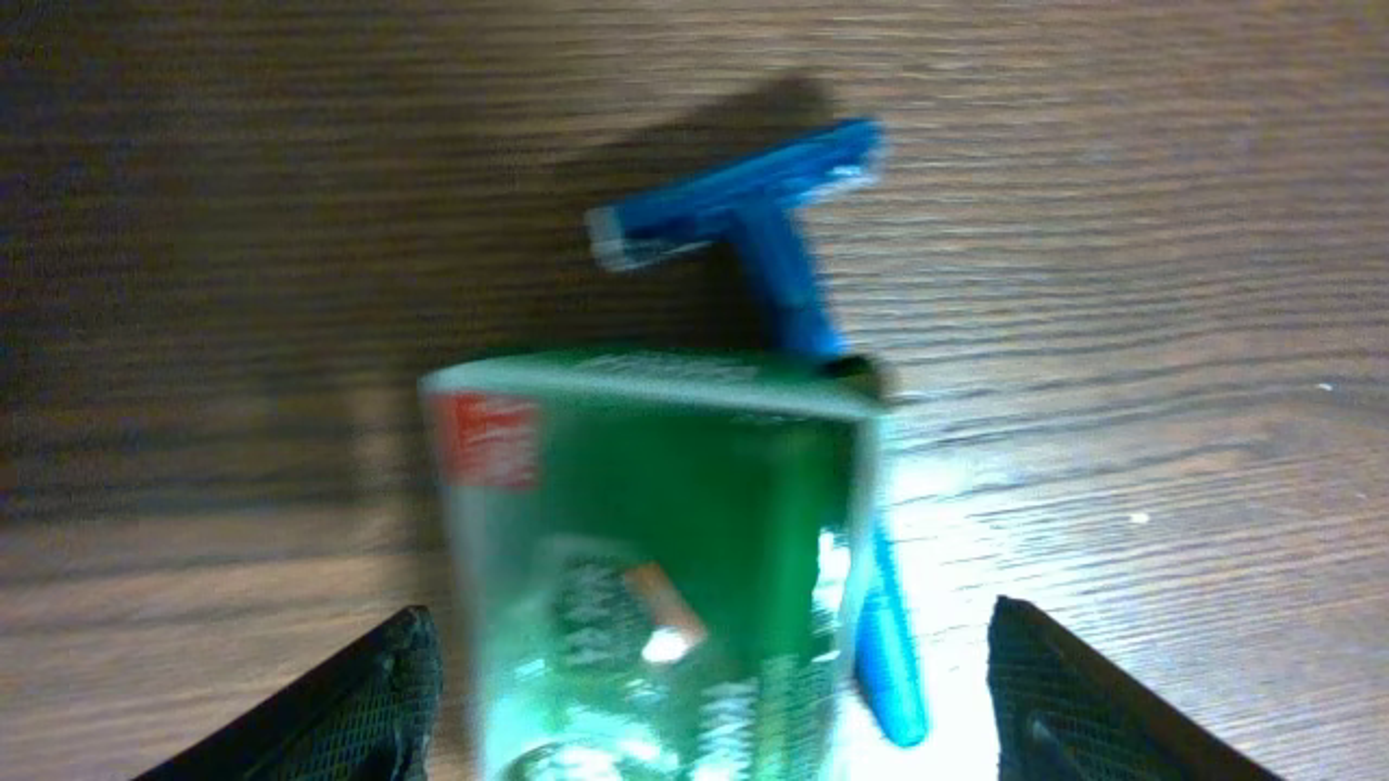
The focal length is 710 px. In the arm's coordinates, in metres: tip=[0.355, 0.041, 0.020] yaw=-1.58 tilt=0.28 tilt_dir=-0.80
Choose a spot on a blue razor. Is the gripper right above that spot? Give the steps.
Blue razor: at (793, 259)
Going straight down, the gripper lands at: (686, 646)
Error right in the picture: about 0.019 m
Error up in the picture: about 0.050 m
Picture right, in the arm's axes = (cos(yaw), sin(yaw)) = (cos(-1.58), sin(-1.58)) = (-0.009, -1.000)
Picture up, in the arm's axes = (-sin(yaw), cos(yaw)) = (1.000, -0.009)
Move = error right * picture right + error up * picture up = 0.019 * (-0.009, -1.000) + 0.050 * (1.000, -0.009) = (0.050, -0.019) m
Target = tip + move = (0.355, 0.041) + (0.050, -0.019) = (0.405, 0.022) m
Length of the move = sqrt(0.050^2 + (-0.019)^2) = 0.053 m
Lined up (within 0.02 m)? 0.053 >= 0.02, so no
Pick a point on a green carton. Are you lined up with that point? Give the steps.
Green carton: at (650, 567)
Going straight down, the gripper lands at: (686, 646)
Error right in the picture: about -0.006 m
Error up in the picture: about 0.016 m
Picture right, in the arm's axes = (cos(yaw), sin(yaw)) = (cos(-1.58), sin(-1.58)) = (-0.009, -1.000)
Picture up, in the arm's axes = (-sin(yaw), cos(yaw)) = (1.000, -0.009)
Move = error right * picture right + error up * picture up = -0.006 * (-0.009, -1.000) + 0.016 * (1.000, -0.009) = (0.016, 0.006) m
Target = tip + move = (0.355, 0.041) + (0.016, 0.006) = (0.371, 0.047) m
Length of the move = sqrt(0.016^2 + 0.006^2) = 0.017 m
Lined up (within 0.02 m)? 0.017 < 0.02, so yes
